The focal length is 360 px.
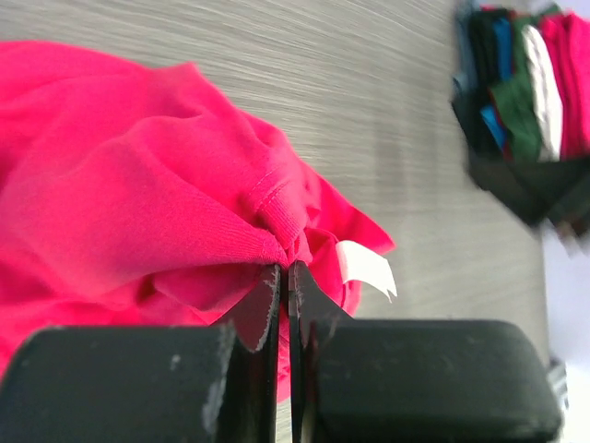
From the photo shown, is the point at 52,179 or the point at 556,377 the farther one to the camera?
the point at 556,377

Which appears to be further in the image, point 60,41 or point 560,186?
point 560,186

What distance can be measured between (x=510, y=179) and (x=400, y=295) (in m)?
0.174

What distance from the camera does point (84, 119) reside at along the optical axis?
20.7 cm

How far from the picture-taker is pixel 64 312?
0.650 feet

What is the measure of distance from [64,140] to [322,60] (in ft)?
0.783

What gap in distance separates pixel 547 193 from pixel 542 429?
0.290m

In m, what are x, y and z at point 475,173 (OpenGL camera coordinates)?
(0.148, 0.041, -0.297)

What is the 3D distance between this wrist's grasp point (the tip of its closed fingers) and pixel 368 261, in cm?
4.9

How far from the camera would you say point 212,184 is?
14.8 cm

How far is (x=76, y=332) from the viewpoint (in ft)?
0.109

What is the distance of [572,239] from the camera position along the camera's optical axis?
10.18 inches

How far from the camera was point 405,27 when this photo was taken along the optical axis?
428mm

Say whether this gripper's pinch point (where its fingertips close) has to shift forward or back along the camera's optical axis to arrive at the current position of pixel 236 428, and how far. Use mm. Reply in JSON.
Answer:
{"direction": "back", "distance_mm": 109}

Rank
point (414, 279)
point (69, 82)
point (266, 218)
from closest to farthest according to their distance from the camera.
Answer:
point (266, 218) → point (69, 82) → point (414, 279)

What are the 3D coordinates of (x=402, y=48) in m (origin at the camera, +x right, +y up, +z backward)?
(0.125, 0.205, -0.422)

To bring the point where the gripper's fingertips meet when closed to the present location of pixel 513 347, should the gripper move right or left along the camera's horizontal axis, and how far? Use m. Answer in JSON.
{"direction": "right", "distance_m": 0.023}

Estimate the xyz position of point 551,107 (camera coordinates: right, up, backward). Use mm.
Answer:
(306, 138, -427)

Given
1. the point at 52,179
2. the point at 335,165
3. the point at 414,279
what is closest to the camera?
the point at 52,179

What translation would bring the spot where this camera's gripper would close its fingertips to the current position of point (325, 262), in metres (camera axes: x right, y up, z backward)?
(0.017, 0.000, -0.017)

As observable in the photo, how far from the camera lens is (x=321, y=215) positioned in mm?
320

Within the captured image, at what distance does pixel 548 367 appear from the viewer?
63.4 centimetres

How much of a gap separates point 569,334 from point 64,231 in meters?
0.821

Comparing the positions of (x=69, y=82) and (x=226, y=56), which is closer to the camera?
(x=69, y=82)

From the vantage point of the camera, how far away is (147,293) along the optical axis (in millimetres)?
203

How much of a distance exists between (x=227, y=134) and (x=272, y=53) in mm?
183

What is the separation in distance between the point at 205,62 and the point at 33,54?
0.362 ft
